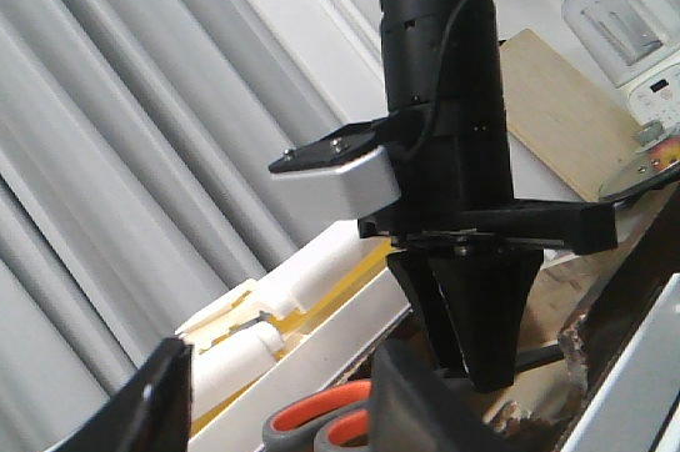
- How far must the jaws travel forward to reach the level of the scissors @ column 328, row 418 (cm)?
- 12.8 cm
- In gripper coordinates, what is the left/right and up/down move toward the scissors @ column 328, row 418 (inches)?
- right by 0.9 in, down by 4.5 in
